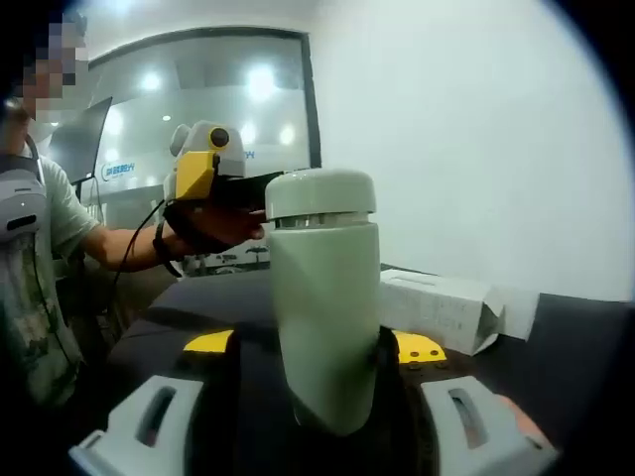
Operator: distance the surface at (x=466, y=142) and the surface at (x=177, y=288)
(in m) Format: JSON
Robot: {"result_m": 0.857}
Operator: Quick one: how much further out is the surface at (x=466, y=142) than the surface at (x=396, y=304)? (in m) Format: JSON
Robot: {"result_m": 0.103}
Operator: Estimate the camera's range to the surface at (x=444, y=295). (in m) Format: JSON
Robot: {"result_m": 0.187}
